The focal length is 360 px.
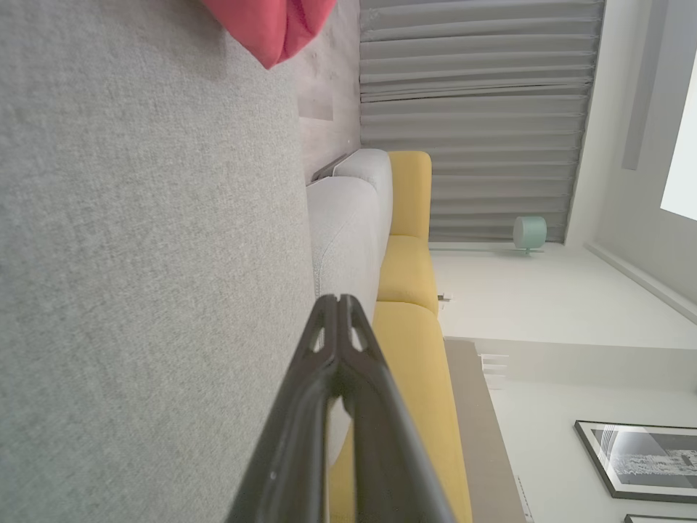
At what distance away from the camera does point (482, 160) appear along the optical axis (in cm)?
357.1

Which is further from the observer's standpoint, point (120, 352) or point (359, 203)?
point (359, 203)

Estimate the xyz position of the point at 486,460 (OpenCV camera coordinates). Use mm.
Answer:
(508, 733, 1277)

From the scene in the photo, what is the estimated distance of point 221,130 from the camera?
0.679 ft

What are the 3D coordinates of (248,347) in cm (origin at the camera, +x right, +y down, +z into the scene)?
(-6.8, 5.9, 23.8)

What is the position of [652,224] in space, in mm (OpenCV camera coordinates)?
(2394, -295, 2829)

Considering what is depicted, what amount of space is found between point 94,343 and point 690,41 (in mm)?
3788

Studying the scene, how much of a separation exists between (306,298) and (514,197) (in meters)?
3.75

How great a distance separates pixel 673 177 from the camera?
2.43 metres

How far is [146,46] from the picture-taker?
0.484ft

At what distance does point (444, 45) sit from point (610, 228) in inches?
89.63

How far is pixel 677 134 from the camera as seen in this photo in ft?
8.59

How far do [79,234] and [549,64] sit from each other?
4.01m

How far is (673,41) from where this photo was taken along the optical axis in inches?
104.74

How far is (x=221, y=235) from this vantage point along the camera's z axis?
20.5 centimetres

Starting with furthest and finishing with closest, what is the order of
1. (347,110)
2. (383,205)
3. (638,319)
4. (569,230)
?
(569,230) → (347,110) → (638,319) → (383,205)

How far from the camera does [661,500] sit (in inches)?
50.67

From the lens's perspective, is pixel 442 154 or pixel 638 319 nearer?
pixel 638 319

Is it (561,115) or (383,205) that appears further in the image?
(561,115)

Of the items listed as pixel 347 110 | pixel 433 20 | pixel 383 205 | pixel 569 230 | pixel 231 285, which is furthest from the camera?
pixel 569 230

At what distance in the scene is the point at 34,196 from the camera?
104 millimetres

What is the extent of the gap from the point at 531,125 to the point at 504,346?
93.56 inches

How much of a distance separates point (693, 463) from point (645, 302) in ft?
4.20
